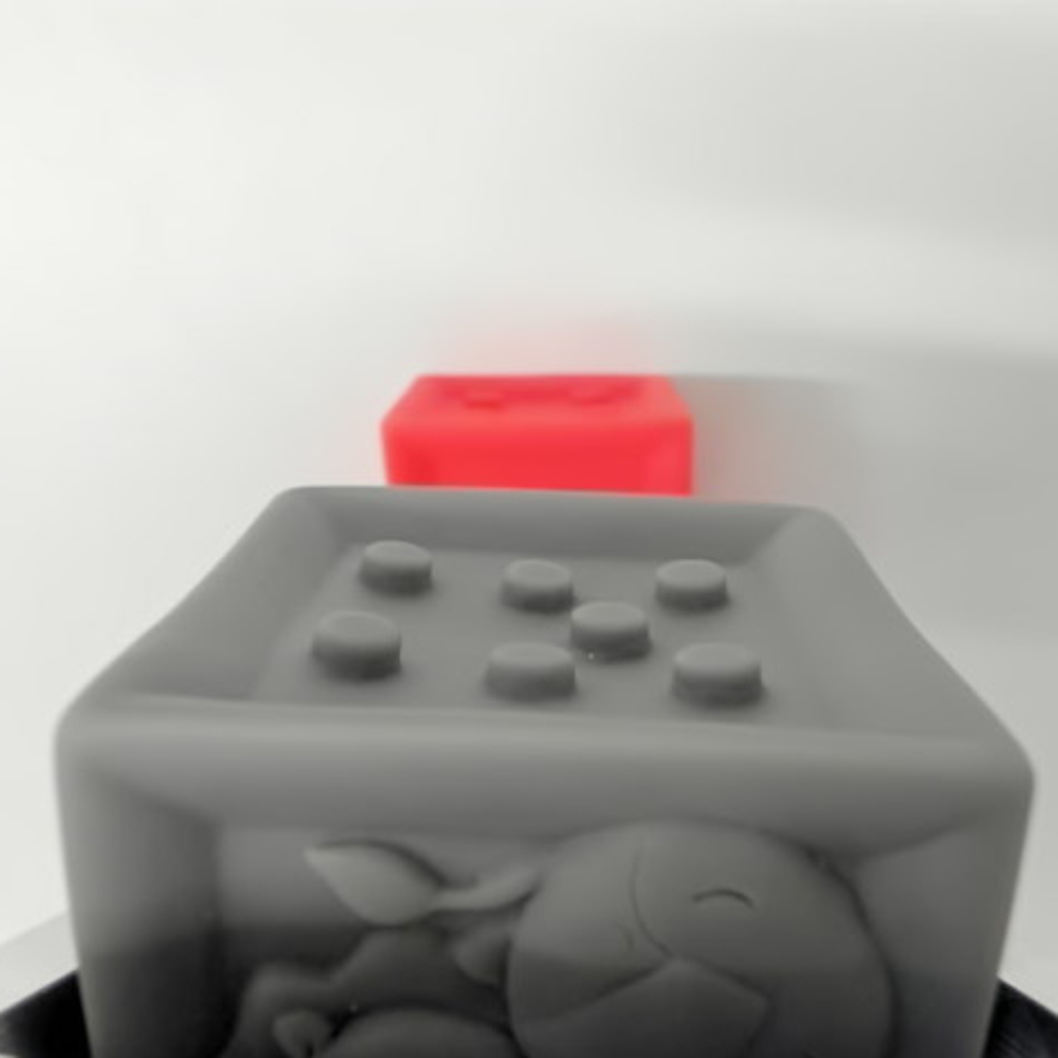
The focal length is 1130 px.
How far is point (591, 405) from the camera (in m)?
0.216
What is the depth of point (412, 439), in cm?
19.1
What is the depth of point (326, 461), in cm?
24.7
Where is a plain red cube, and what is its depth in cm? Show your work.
Position in the image: (558, 432)
Opposite edges: (382, 434), (690, 434)
Apparent span = 690 - 382 = 308 px
Actual span ~ 5.2 cm
Distance = focal length * actual span / apparent span = 1130 * 5.2 / 308 = 19.1 cm
